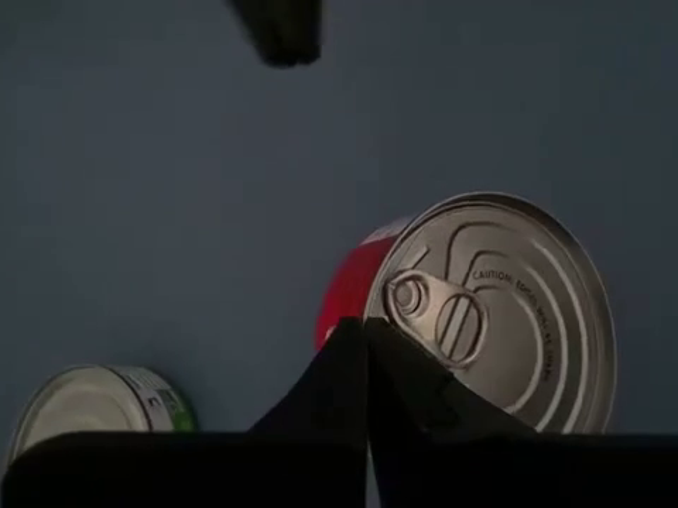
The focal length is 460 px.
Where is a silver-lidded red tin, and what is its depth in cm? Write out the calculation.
Location: (475, 274)
Edges: (355, 248), (613, 346)
Size in pixels = sqrt((613 - 355)**2 + (346 - 248)**2) = 276 px
True size ~ 7.7 cm
Distance from the camera = focal length * true size / size in pixels = 460 * 7.7 / 276 = 12.8 cm
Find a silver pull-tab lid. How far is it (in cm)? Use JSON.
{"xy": [431, 304], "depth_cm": 11.6}
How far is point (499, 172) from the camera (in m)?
0.181
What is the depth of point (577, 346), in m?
0.124
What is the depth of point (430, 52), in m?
0.206
